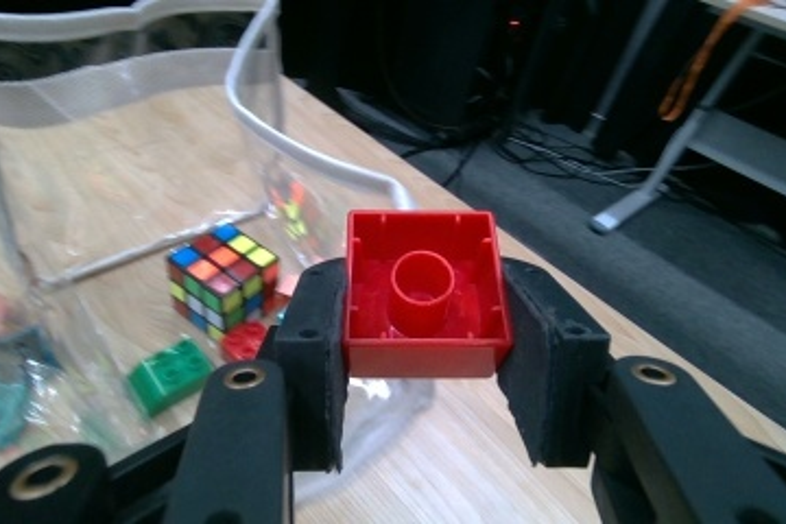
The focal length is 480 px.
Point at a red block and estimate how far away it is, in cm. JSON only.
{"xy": [429, 315], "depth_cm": 9.0}
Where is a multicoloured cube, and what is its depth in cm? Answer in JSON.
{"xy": [223, 267], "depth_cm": 32.8}
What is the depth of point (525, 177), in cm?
182.1
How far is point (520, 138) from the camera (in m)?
2.023
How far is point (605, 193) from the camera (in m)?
1.836
